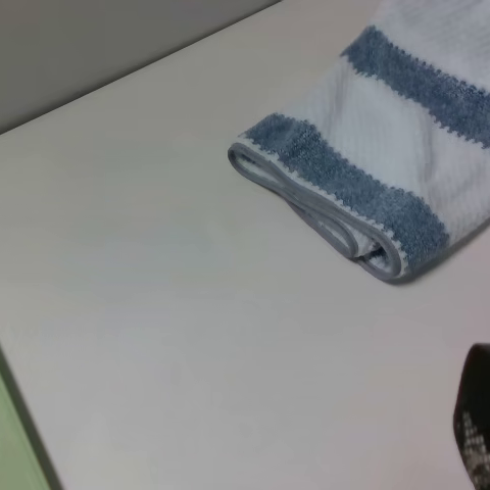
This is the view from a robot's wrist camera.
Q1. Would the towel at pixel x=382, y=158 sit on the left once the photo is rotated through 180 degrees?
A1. yes

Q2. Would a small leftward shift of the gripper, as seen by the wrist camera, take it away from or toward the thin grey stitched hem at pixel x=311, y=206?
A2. away from

